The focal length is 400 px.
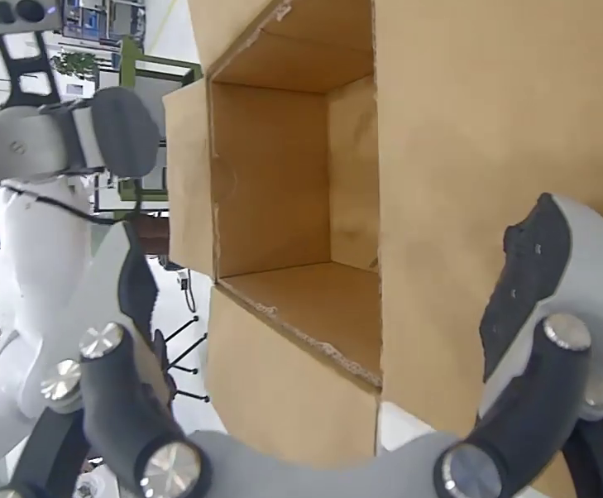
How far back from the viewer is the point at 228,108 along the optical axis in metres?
0.451

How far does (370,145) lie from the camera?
43.4 cm

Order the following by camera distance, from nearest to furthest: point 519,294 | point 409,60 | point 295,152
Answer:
point 519,294, point 409,60, point 295,152

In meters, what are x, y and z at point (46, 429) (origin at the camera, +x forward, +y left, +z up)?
(0.083, 0.049, -0.035)

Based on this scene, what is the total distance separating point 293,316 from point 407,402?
0.155 meters

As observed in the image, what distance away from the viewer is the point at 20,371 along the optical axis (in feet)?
1.461

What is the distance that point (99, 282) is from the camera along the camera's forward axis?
0.337ft

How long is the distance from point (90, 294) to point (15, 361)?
0.443 meters

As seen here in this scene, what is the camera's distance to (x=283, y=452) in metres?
0.301

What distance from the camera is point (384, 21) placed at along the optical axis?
0.168 m

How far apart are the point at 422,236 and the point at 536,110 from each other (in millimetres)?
69

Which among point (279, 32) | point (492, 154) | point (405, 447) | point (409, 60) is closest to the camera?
point (405, 447)

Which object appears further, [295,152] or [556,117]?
[295,152]

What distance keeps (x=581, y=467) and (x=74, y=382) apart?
0.102 meters

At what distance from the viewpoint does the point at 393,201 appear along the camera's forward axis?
0.179 metres

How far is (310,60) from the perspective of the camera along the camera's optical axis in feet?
1.219

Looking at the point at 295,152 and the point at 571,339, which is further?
the point at 295,152

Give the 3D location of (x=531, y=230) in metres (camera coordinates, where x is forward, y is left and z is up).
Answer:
(0.094, -0.057, 0.004)

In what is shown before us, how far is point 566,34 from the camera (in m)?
0.102

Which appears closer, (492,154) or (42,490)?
(42,490)

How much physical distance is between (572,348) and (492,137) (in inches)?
3.41

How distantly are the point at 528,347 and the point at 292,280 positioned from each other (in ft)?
1.269

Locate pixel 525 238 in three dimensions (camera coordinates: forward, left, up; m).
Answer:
(0.095, -0.057, 0.002)
